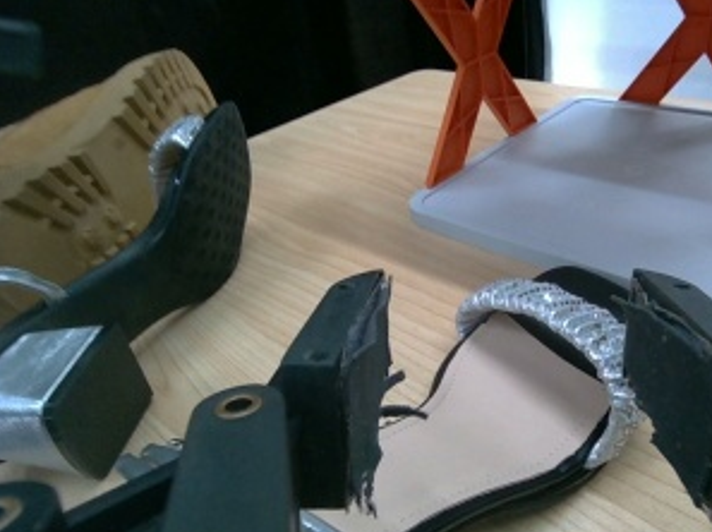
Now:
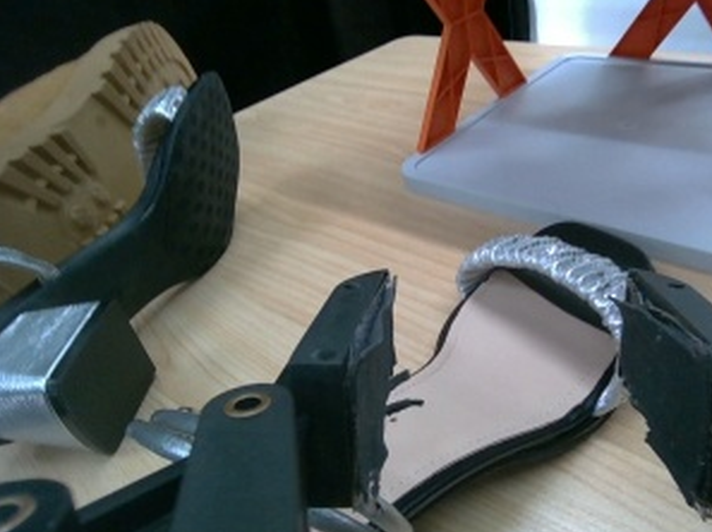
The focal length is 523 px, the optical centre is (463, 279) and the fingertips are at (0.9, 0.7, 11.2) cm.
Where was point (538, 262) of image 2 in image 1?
[536, 309]
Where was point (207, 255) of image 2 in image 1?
[212, 280]
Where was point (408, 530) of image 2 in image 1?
out of view
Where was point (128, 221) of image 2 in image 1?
[137, 245]
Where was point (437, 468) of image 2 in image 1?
[425, 516]
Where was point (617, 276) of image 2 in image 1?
[613, 329]
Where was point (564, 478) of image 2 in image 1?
[553, 530]
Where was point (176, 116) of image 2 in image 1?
[191, 144]
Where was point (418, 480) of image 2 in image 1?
[404, 528]
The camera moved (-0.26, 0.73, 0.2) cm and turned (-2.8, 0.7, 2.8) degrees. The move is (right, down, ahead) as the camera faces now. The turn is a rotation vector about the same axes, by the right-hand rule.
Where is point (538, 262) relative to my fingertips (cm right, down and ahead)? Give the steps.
Same point in image 1: (536, 309)
Lens distortion: small
Without the rotation = (536, 309) rotated by (2.8, -0.7, -2.8) degrees = (530, 280)
Disparity in y = 280 - 262 = 18 px
Pixels from centre = 280 - 279 = 1 px
Depth = (focal length * move down - pixels from centre * move ahead) / disparity = (523 * 0.73 - 1 * 0.2) / 18 = (381.79 - 0.2) / 18 = 381.59 / 18 = 21.2 cm
Right of the camera = (x - centre x) * depth / focal length = (538 - 463) * 21.2 / 523 = 3.0 cm
Down from the camera = (y - centre y) * depth / focal length = (262 - 279) * 21.2 / 523 = -0.7 cm
Offset = (right, down, depth) - fingertips = (3.0, -0.7, 21.2) - (0.9, 0.7, 11.2) = (2.1, -1.4, 10.0) cm
Would closing now pinch that exact spot? no
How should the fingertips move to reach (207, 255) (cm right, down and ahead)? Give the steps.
Same point in image 1: (212, 280)
Lens distortion: small
Without the rotation = (212, 280) rotated by (2.8, -0.7, -2.8) degrees = (204, 267)
Disparity in y = 267 - 255 = 12 px
Pixels from centre = 267 - 279 = -12 px
Depth = (focal length * move down - pixels from centre * move ahead) / disparity = (523 * 0.73 - (-12) * 0.2) / 12 = (381.79 - (-2.4)) / 12 = 384.19 / 12 = 32.0 cm
Right of the camera = (x - centre x) * depth / focal length = (207 - 463) * 32.0 / 523 = -15.7 cm
Down from the camera = (y - centre y) * depth / focal length = (255 - 279) * 32.0 / 523 = -1.5 cm
Offset = (right, down, depth) - fingertips = (-15.7, -1.5, 32.0) - (0.9, 0.7, 11.2) = (-16.6, -2.2, 20.8) cm
Would closing now pinch that exact spot? no
